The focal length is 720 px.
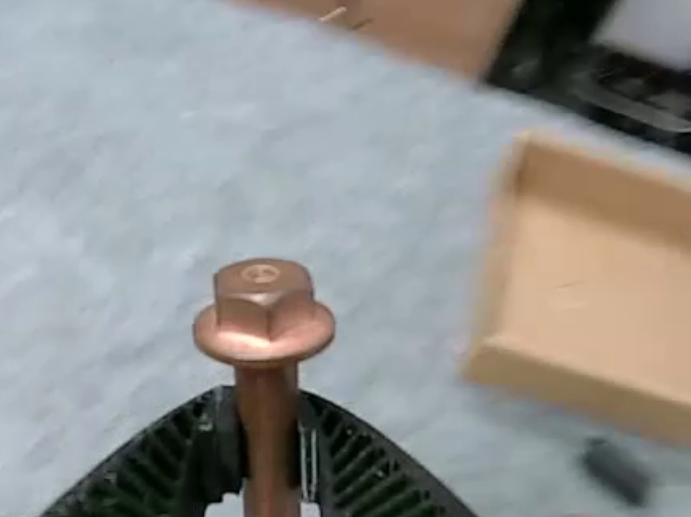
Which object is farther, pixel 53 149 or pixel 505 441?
pixel 53 149

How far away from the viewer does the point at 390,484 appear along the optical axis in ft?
0.340

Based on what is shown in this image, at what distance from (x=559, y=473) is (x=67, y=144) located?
338 mm

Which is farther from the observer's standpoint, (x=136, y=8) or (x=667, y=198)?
(x=136, y=8)

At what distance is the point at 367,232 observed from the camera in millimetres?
433

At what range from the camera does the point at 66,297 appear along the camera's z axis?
0.373 metres

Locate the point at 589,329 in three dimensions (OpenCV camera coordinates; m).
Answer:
(0.134, 0.039, 0.410)

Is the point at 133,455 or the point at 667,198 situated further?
the point at 667,198

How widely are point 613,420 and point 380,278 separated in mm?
139

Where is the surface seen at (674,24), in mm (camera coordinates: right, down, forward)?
(661, -471, 1553)

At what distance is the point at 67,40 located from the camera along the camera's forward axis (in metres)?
0.505

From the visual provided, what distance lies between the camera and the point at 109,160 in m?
0.440

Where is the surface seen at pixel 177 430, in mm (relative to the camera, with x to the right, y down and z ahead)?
(-28, 28, 117)

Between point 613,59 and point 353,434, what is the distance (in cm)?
166.8

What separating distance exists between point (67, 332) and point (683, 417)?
0.999 feet

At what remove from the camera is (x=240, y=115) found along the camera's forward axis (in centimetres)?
48.2

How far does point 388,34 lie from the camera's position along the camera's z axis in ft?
4.345

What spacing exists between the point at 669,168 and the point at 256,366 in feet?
1.519

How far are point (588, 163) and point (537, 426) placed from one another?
162mm

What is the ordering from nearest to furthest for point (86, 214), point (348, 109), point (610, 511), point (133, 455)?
point (133, 455) → point (610, 511) → point (86, 214) → point (348, 109)

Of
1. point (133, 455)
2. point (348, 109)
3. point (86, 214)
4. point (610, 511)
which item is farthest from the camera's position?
point (348, 109)

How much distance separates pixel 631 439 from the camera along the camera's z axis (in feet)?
1.218

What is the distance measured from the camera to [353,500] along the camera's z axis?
10.1cm
